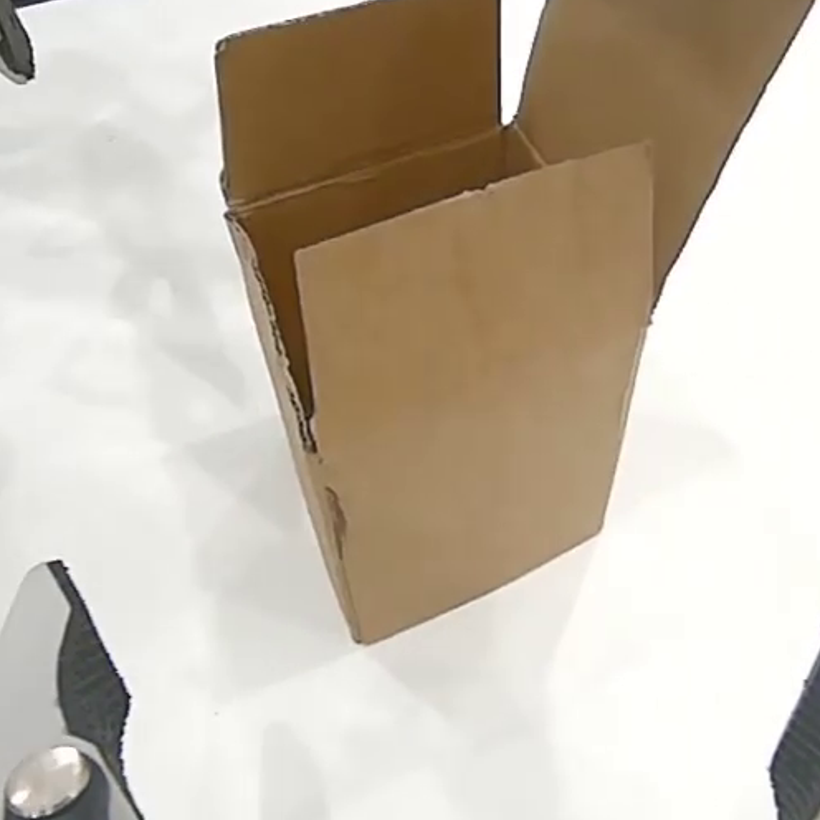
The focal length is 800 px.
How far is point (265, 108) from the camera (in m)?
0.173
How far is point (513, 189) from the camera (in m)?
0.139
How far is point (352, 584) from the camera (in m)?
0.196
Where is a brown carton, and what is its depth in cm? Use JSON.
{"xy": [455, 278], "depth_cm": 14.6}
